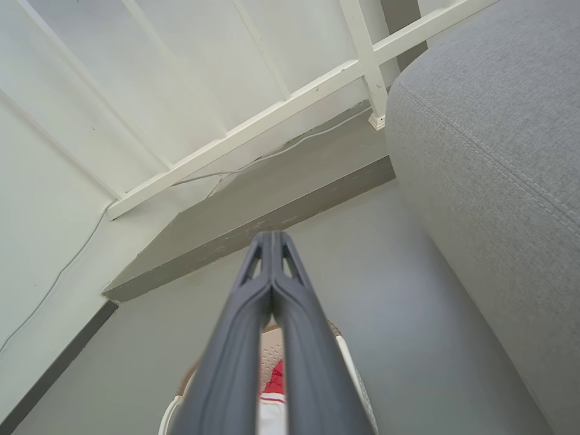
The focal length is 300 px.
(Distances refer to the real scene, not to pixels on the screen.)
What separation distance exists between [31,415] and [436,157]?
1205 millimetres

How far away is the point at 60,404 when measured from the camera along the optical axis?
29.43 inches

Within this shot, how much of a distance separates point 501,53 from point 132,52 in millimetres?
886

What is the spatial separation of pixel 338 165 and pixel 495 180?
1.741 feet

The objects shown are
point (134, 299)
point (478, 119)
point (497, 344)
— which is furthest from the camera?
point (134, 299)

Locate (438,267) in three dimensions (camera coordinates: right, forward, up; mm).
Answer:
(258, 539, -88)

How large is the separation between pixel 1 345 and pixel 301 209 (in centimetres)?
91.1

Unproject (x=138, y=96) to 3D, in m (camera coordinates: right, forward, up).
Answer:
(-0.472, 0.878, 0.378)

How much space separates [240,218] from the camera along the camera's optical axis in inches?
31.82

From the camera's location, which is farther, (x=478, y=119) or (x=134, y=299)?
(x=134, y=299)

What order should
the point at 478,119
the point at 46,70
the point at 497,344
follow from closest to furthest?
the point at 478,119, the point at 497,344, the point at 46,70

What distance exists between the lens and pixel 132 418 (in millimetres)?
615

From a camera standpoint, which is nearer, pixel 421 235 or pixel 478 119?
pixel 478 119

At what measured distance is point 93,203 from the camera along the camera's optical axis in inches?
32.81

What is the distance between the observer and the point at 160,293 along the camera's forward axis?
0.870 m

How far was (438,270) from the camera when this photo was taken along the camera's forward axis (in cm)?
53.7

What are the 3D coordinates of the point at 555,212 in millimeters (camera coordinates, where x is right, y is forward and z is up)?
(172, 202, 3)

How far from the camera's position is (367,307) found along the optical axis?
1.808 feet

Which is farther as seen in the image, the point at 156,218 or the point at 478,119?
the point at 156,218

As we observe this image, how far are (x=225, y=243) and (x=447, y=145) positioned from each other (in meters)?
0.627

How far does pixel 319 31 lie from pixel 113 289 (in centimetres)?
100.0

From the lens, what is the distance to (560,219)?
199mm

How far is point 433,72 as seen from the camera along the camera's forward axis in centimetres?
35.8
